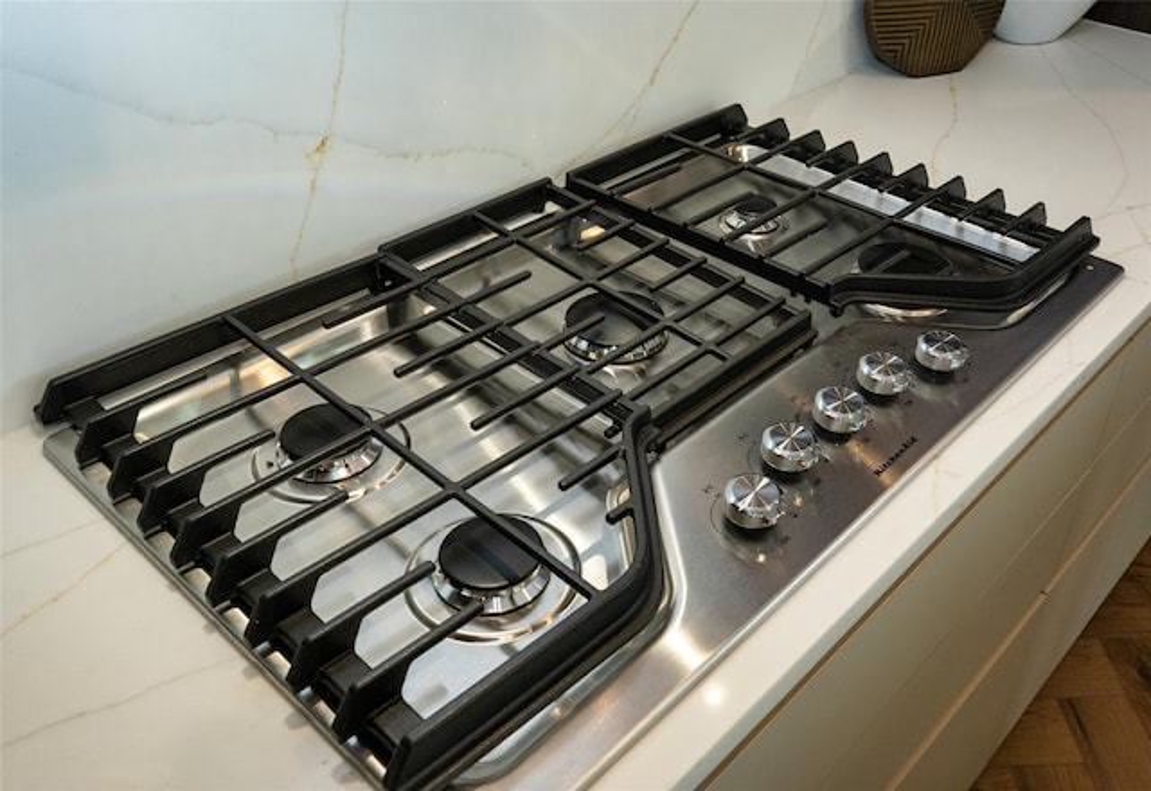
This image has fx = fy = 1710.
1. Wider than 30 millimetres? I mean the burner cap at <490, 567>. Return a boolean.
True
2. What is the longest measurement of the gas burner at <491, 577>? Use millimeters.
It's about 112 millimetres long.
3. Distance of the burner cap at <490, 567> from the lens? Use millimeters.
Looks like 1128 millimetres.
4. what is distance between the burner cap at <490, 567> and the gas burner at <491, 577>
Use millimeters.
Roughly 9 millimetres in a straight line.
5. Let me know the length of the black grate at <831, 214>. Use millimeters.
I'd put the black grate at <831, 214> at 450 millimetres.
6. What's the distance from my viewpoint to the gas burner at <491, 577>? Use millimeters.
About 1122 millimetres.
